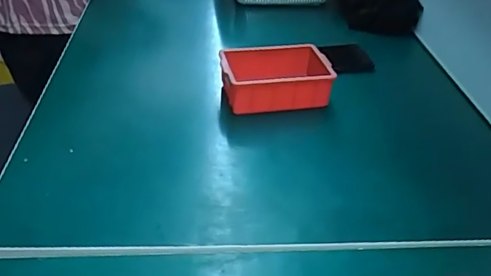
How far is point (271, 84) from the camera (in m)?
0.630
